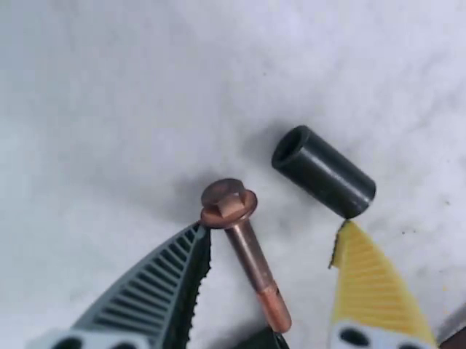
Question: How long does the black sleeve near [323, 182] measure from end to end?
Answer: 0.040m.

Question: Give me the direct distance from the black sleeve near [323, 182] to the copper bolt near [243, 243].
Answer: 0.036m.

Question: Need depth of the black sleeve near [323, 182] from the camera.
Answer: 0.115m.

Question: Before I do anything, I need to know how wide the black sleeve near [323, 182] is.
Answer: 0.018m.

Question: Report the depth value at the copper bolt near [243, 243].
Answer: 0.119m.

